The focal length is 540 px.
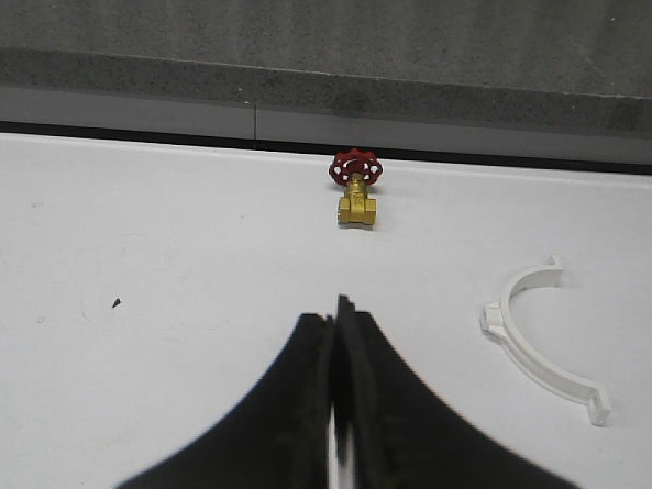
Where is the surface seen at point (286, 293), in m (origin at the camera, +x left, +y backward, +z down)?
(0.032, -0.433, 0.039)

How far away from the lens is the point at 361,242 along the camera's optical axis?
487mm

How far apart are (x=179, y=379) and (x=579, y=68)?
497mm

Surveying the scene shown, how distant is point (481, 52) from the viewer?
1.915 feet

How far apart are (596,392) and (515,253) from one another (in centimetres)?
15.3

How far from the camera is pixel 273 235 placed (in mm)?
484

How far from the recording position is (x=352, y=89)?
0.534 m

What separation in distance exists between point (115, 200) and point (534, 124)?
0.426m

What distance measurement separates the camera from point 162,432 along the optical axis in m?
0.341

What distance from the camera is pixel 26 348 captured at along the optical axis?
37.8 centimetres

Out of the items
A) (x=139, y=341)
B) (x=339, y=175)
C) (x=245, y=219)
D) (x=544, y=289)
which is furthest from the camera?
(x=339, y=175)

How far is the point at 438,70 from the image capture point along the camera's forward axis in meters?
0.544

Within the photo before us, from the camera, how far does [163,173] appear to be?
540 mm

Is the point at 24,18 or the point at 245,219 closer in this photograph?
the point at 245,219

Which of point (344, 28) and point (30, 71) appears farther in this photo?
point (344, 28)

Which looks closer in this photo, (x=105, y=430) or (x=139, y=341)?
(x=105, y=430)

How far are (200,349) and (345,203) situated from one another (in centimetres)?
18.7

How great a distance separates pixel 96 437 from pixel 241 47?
15.21 inches

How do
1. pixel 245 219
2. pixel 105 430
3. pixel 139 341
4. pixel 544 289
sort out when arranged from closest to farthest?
pixel 105 430
pixel 139 341
pixel 544 289
pixel 245 219

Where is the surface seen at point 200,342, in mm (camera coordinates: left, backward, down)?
(90, -392, 70)

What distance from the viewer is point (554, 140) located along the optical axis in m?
0.577

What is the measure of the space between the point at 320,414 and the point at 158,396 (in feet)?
1.005

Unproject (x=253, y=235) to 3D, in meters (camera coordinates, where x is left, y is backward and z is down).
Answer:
(0.065, -0.482, -0.008)
